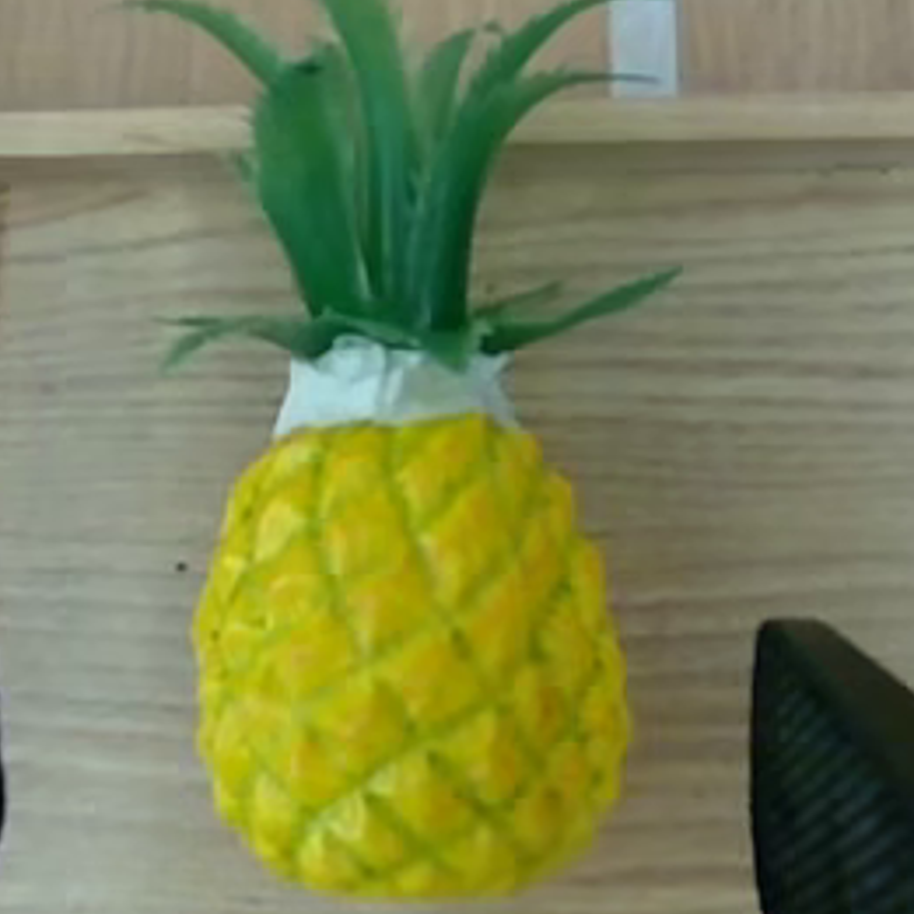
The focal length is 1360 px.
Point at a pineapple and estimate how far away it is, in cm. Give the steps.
Location: (411, 660)
Opposite edges: (397, 31), (469, 893)
Apparent size = √((469 − 397)² + (893 − 31)²) = 865 px
Actual size ≈ 11.0 cm
Depth = focal length × actual size ÷ apparent size = 1360 × 11.0 ÷ 865 = 17.3 cm
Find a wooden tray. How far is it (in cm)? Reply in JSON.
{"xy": [891, 425], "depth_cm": 22.0}
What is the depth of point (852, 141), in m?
0.218
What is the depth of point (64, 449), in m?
0.233
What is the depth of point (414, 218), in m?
0.183
